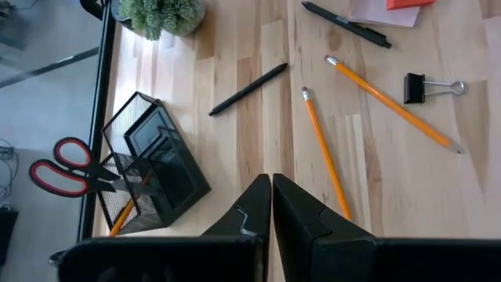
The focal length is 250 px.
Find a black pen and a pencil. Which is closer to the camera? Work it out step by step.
Black pen: pixel (272, 74), depth ~ 37.1 cm
Pencil: pixel (419, 124), depth ~ 28.0 cm
Compare the depths: 28.0 < 37.1
Closer: pencil
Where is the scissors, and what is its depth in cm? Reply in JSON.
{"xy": [102, 180], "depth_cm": 34.3}
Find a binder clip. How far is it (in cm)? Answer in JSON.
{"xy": [415, 82], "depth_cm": 28.6}
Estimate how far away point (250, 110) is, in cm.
38.3
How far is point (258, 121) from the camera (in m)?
0.37
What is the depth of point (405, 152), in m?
0.28
